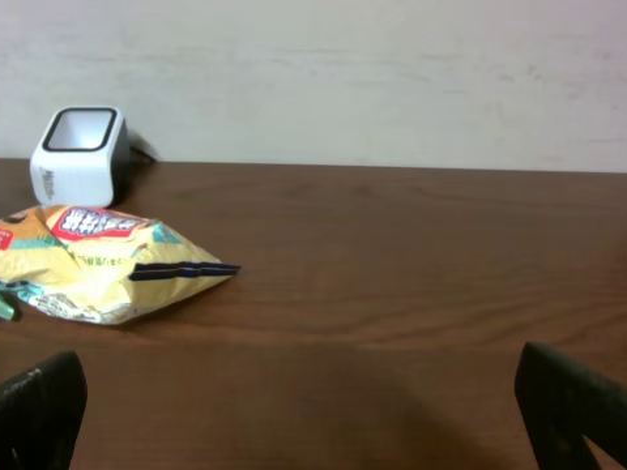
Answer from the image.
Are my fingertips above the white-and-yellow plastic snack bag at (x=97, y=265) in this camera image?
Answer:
no
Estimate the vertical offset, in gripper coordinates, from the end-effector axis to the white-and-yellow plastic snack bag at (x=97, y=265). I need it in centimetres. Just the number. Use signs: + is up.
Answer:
-8.7
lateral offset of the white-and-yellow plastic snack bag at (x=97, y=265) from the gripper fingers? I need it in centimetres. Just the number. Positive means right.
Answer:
-15.2
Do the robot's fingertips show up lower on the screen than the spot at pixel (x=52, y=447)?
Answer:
no
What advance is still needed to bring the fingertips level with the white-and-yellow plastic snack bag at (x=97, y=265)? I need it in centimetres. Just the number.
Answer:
21.3
